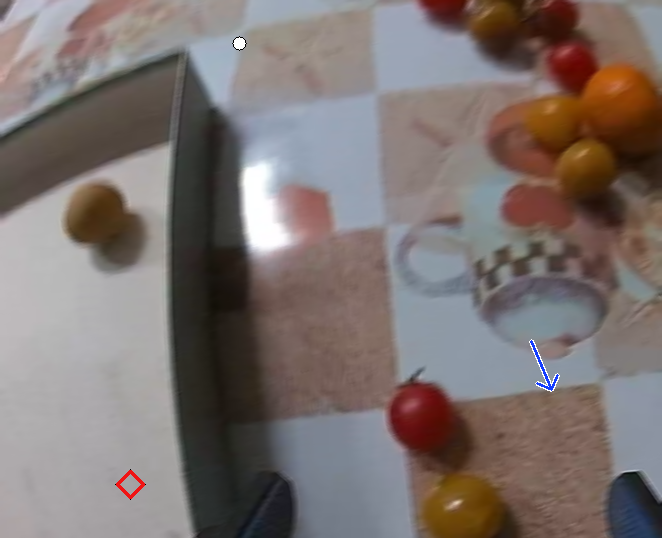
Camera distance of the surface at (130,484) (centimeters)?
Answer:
15.4 cm
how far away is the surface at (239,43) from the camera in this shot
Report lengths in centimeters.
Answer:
23.2 cm
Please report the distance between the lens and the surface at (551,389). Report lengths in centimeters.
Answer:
14.3 cm
